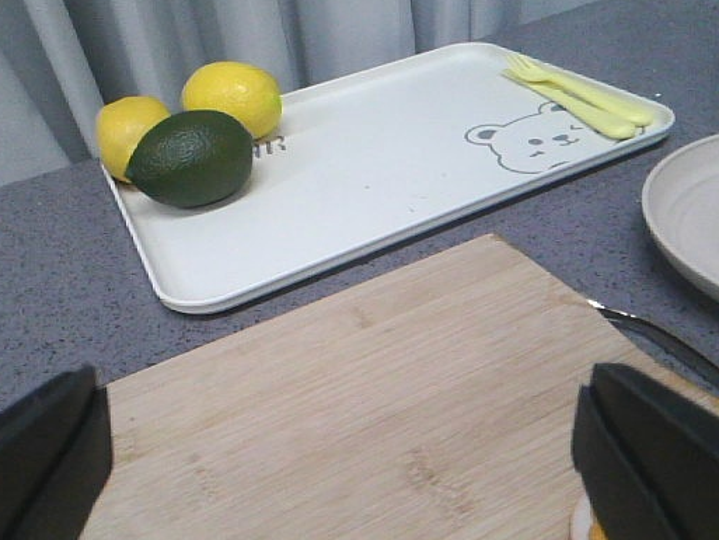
How much farther into the scene does point (104,76) lie than point (401,372)? A rough figure will do.
=> That's about 0.28 m.
Depth estimate for point (502,201), please. A rough figure will do.
=> Approximately 0.44 m.
How far is point (104,76) to point (502,201)? A rough figure will do.
=> I'd say 0.37 m.
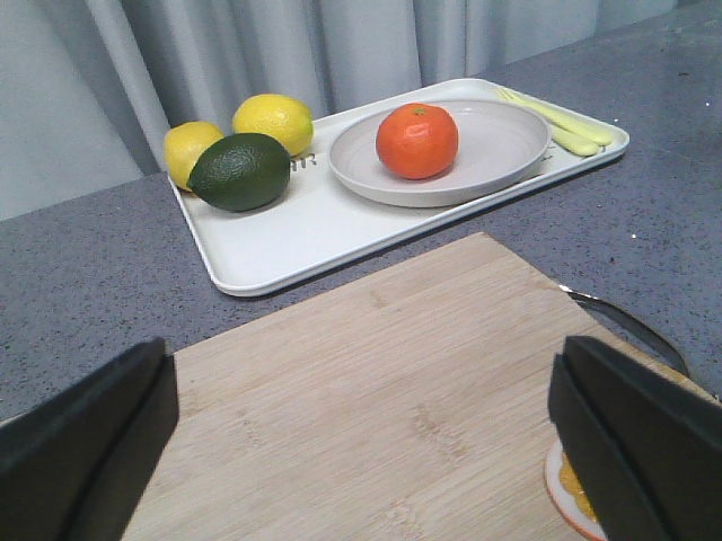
How much farther into the scene does point (143,94) lie than point (93,496)? A rough figure will do.
=> That's about 0.49 m.
Depth estimate for point (646,362), please. A rough figure will do.
=> Approximately 0.27 m.
How far is point (143,94) to point (93,496)? A rough figure will do.
=> I'd say 0.55 m.
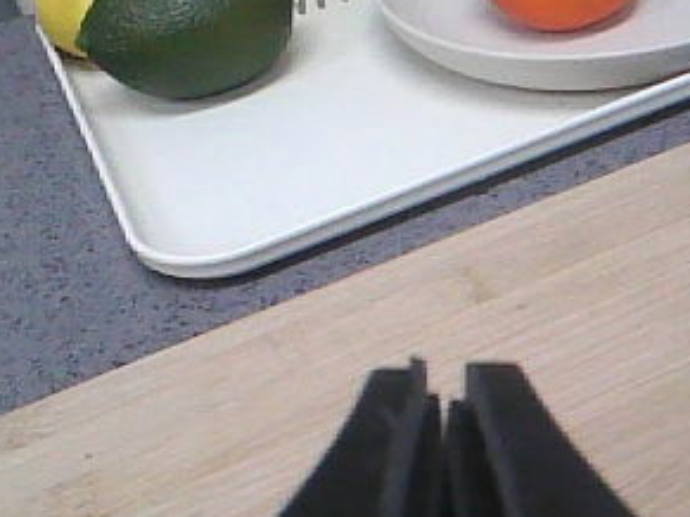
How much farther into the scene does point (58,352) lie than point (475,399)? A rough figure will do.
=> That's about 0.27 m.
Depth estimate for point (596,281), please. A rough figure will do.
=> Approximately 0.33 m.
How far is point (333,447) to point (596,281)? A rough figure will do.
=> I'd say 0.24 m.
